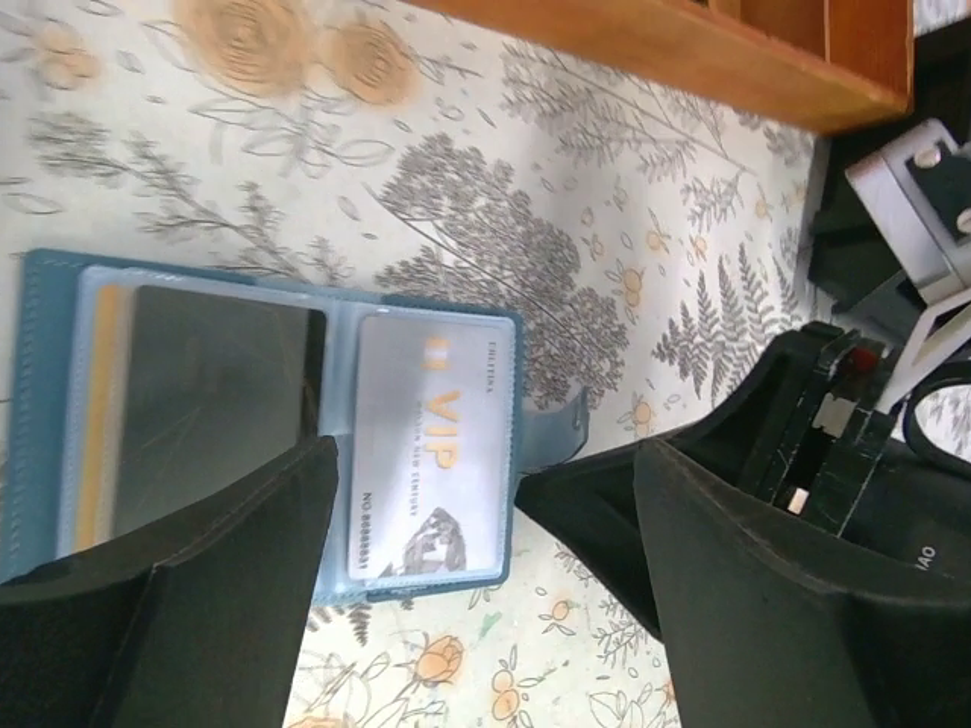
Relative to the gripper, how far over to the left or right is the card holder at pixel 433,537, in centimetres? left: 1.9 cm
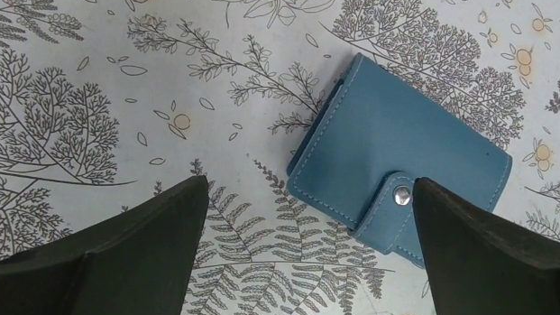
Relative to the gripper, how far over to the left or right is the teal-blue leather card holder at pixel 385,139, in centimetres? right: 3.6 cm
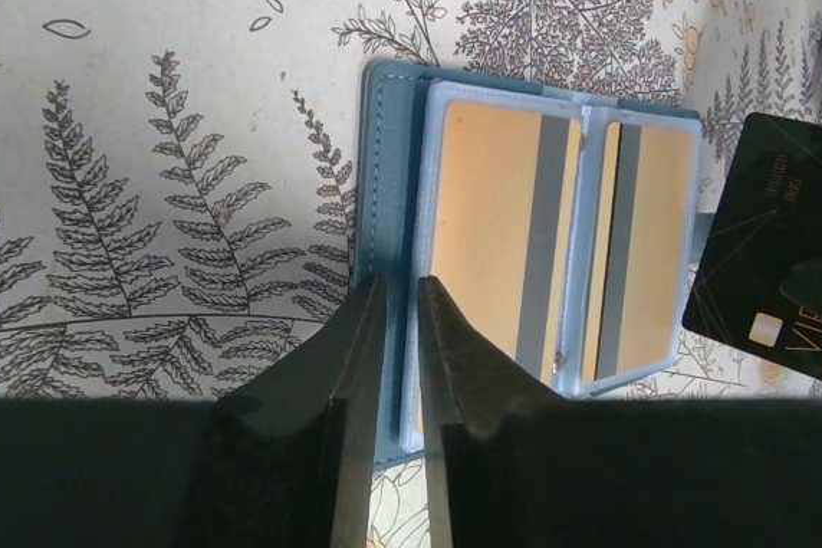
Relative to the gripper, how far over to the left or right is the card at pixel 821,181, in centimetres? right: 14.1 cm
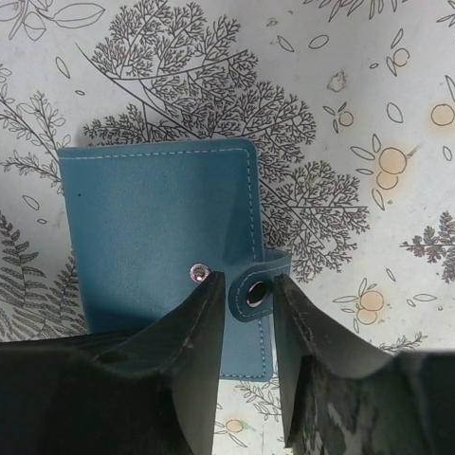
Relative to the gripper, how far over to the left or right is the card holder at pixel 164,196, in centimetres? left: 3.0 cm
